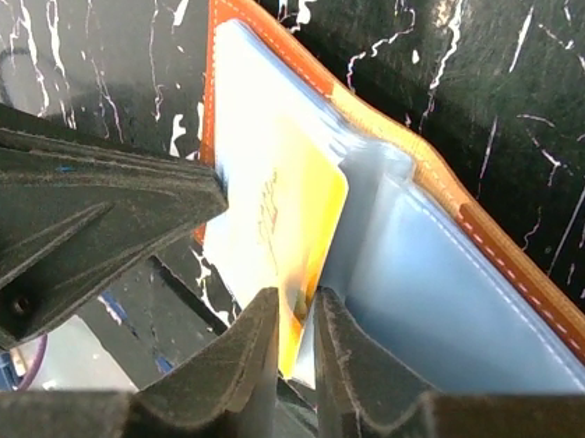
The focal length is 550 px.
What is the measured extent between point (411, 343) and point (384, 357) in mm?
31

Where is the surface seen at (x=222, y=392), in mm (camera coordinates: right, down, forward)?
(-10, 25, 78)

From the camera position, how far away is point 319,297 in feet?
0.442

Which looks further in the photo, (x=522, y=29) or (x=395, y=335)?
(x=395, y=335)

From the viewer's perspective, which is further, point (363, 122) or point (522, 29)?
point (363, 122)

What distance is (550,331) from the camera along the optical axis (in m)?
0.098

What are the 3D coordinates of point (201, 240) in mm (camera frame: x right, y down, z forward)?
(-37, 9, 224)

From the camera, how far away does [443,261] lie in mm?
111

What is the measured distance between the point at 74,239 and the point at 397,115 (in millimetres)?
107

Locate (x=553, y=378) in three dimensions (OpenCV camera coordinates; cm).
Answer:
(4.7, 2.9, 9.7)

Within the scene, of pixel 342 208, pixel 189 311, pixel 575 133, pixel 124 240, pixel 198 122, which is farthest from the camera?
pixel 189 311

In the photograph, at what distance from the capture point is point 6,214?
0.159 meters

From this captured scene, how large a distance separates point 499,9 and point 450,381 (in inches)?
3.04

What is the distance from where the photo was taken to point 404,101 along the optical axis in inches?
5.10

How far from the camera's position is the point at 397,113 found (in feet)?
0.433

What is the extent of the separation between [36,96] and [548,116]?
0.294 meters

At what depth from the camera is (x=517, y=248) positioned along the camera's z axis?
4.34 inches

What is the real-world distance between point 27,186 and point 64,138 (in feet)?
0.061

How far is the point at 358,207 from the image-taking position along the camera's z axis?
123 millimetres

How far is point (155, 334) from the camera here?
31.0 cm

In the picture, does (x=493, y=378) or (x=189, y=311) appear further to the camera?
(x=189, y=311)

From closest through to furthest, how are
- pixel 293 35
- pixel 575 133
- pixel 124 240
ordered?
1. pixel 575 133
2. pixel 293 35
3. pixel 124 240

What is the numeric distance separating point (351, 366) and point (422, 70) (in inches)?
2.72
